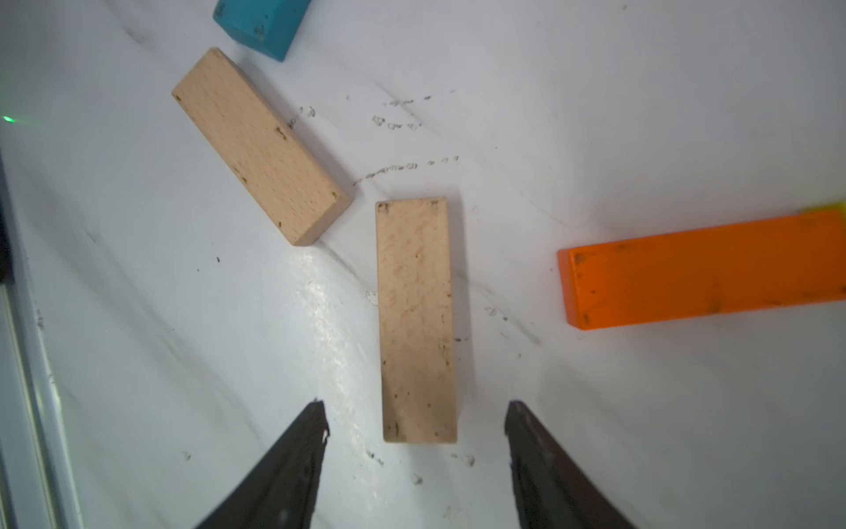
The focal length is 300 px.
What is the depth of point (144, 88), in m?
0.149
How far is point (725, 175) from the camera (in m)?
0.118
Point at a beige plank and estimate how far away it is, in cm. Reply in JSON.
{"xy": [417, 320], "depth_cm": 11.6}
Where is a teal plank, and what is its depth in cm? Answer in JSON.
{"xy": [261, 20], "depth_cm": 12.6}
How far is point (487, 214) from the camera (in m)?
0.128
